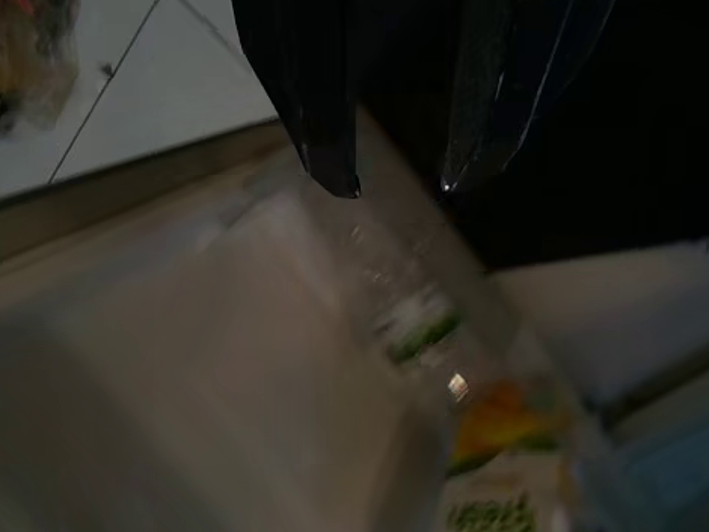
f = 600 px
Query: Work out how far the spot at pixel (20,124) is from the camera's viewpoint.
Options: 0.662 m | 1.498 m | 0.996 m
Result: 0.996 m
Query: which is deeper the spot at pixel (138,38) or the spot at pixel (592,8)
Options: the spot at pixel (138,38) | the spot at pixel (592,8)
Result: the spot at pixel (138,38)
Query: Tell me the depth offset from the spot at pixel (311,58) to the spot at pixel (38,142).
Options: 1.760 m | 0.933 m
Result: 0.933 m
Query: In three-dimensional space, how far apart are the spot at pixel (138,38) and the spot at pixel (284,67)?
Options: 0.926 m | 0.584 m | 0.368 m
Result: 0.926 m
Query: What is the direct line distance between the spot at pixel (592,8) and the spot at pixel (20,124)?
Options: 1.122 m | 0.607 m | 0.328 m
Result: 1.122 m
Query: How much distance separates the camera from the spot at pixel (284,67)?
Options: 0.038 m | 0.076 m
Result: 0.076 m
